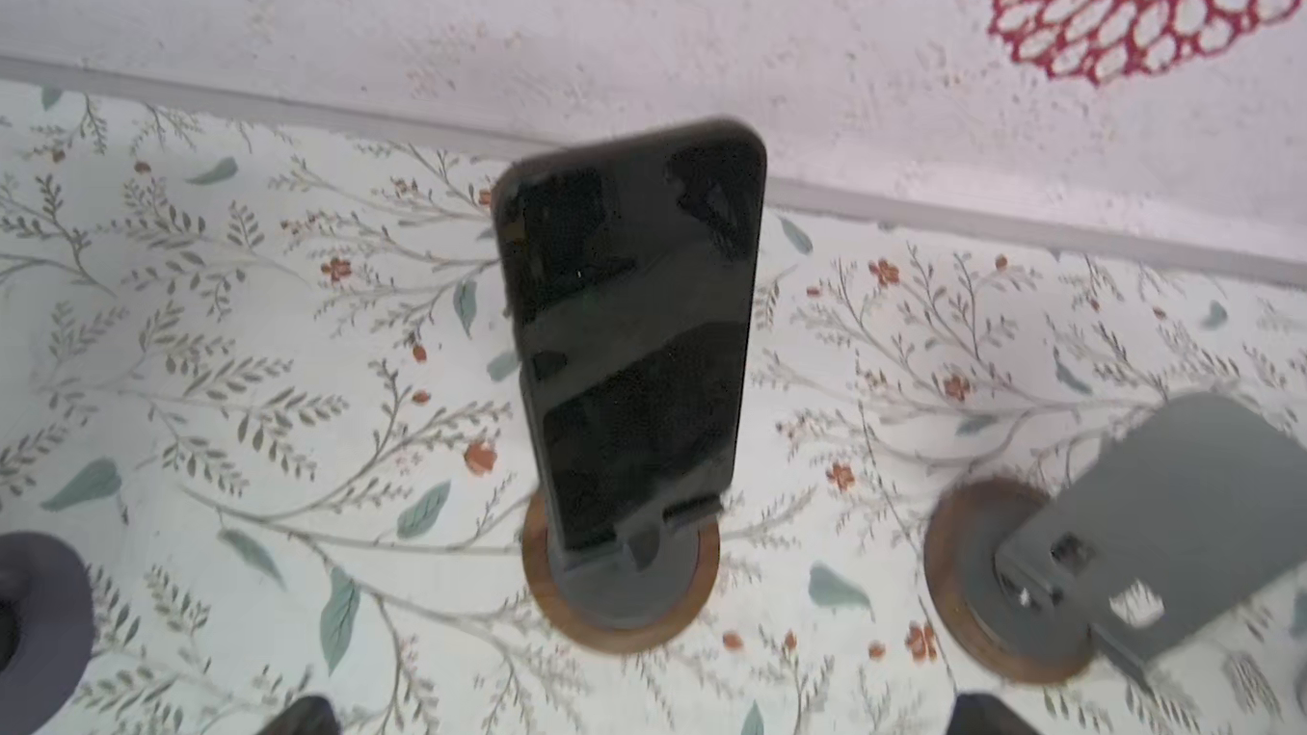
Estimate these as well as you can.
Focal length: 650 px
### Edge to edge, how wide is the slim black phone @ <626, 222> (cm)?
I'd estimate 7.0 centimetres.

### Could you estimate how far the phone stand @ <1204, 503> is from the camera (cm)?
Close to 23.3 centimetres.

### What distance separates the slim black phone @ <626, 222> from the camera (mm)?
About 161 millimetres from the camera.

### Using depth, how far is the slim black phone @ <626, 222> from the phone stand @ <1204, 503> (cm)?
23.3 centimetres or so.

